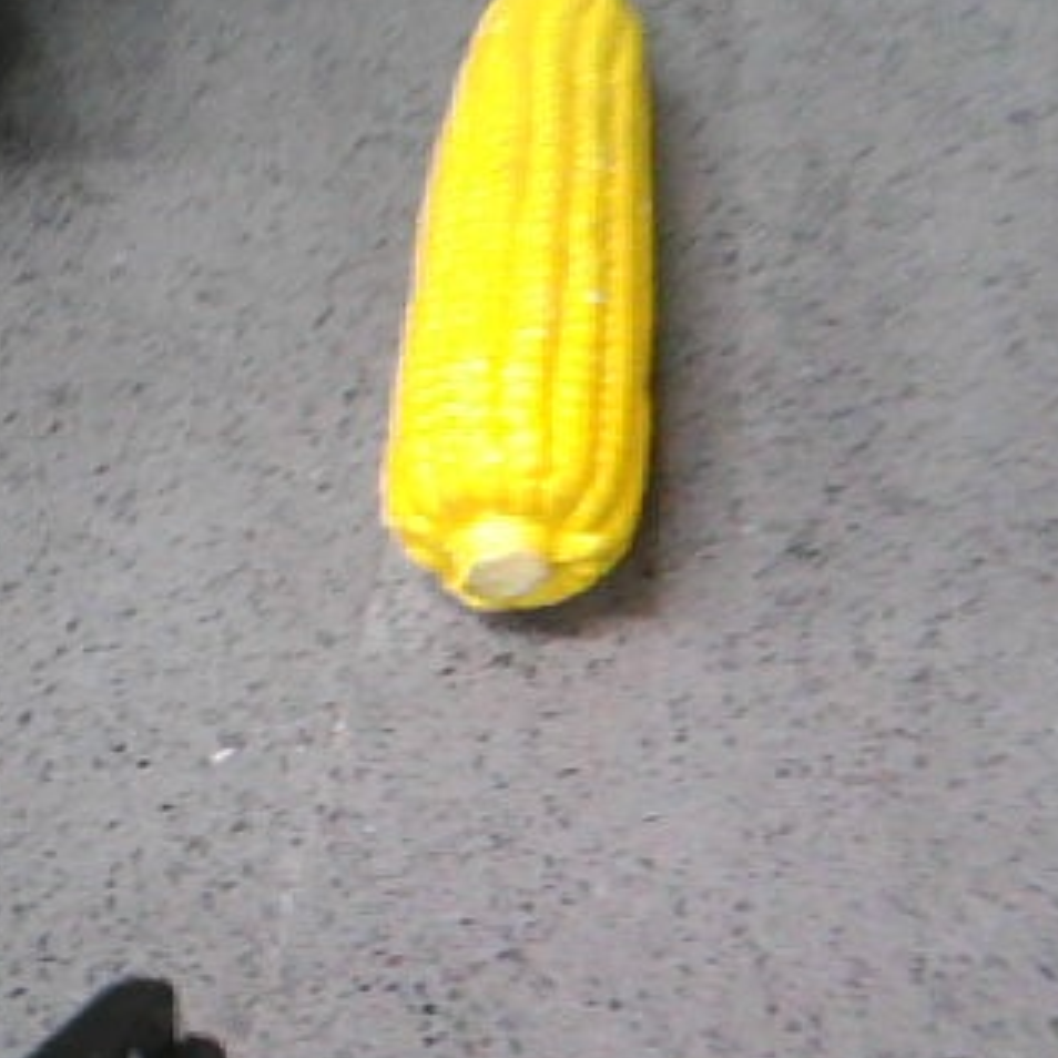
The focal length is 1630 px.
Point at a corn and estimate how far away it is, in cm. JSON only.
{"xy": [524, 417], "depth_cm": 28.7}
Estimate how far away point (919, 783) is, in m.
0.299
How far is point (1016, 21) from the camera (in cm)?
40.3
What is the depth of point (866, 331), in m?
0.355
